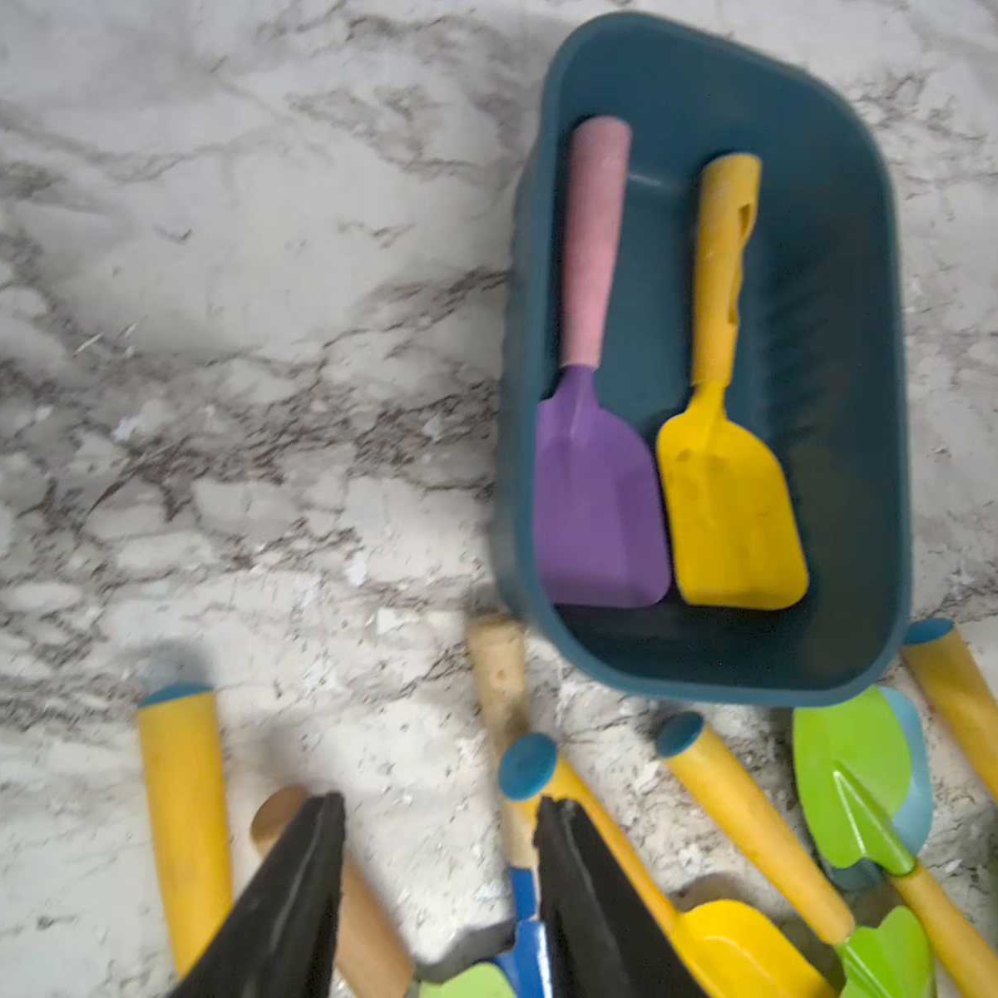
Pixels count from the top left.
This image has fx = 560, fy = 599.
**Question:** Which border of the image, right or left, is farther from the yellow shovel near (733, 525)?
**Answer:** left

**Question:** The yellow shovel near (733, 525) would linger in the frame longest under a pan in which direction, right or left?
**Answer:** right

**Question:** Would a robot be mistaken if it reported that the green leaf-bladed shovel near (855, 763) appears left of the pink handle near (600, 143) in the camera image?
**Answer:** yes

